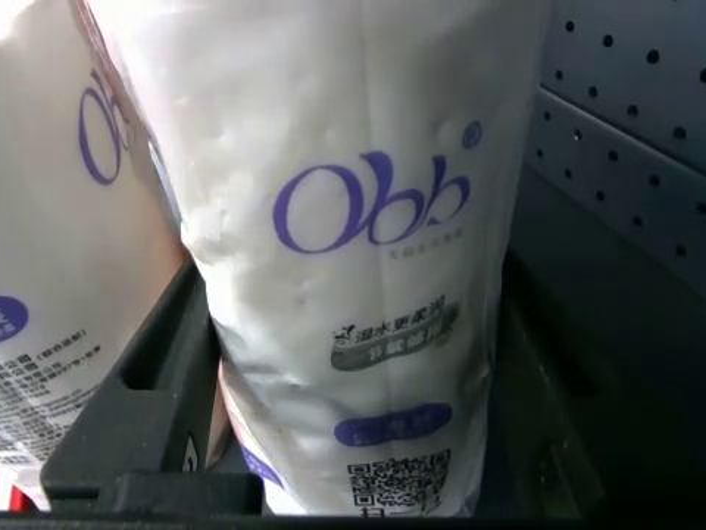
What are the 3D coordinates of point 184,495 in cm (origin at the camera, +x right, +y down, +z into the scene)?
(-2.2, 3.0, 6.2)

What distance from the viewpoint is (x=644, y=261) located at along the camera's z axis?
0.242 meters

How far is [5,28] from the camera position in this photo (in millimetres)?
78

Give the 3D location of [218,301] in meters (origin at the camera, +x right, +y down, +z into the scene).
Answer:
(-0.025, 0.007, 0.088)

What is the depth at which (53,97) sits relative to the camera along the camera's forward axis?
8.9cm

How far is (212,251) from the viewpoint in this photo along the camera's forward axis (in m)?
0.079

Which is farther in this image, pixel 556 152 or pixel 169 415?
pixel 556 152

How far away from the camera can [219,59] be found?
6.0 centimetres

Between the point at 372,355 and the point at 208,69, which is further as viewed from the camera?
the point at 372,355

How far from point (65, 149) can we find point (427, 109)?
73 mm

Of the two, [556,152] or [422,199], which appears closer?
[422,199]

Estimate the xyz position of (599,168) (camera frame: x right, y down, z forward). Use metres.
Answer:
(0.125, -0.050, 0.263)

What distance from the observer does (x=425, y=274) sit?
0.267ft

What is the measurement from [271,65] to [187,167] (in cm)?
2.1

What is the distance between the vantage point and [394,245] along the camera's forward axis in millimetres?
77

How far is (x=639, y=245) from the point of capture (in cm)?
24.8

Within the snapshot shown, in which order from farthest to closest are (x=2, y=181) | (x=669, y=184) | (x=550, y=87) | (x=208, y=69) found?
1. (x=550, y=87)
2. (x=669, y=184)
3. (x=2, y=181)
4. (x=208, y=69)

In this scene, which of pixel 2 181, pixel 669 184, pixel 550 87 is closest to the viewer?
pixel 2 181

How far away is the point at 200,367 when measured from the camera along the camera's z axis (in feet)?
0.297

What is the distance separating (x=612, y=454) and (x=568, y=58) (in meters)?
0.245

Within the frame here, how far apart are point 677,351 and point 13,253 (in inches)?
9.05

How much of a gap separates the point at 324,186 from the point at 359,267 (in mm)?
15

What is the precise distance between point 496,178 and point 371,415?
5.0 centimetres
